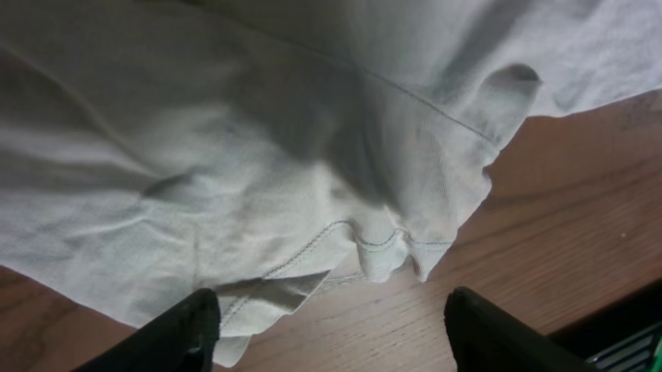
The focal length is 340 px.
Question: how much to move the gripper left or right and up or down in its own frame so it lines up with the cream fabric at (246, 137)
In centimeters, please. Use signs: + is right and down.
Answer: -3, -4

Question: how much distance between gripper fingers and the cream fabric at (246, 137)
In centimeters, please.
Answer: 6

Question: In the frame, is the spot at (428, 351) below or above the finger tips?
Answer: below

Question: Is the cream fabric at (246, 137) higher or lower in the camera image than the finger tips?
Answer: higher

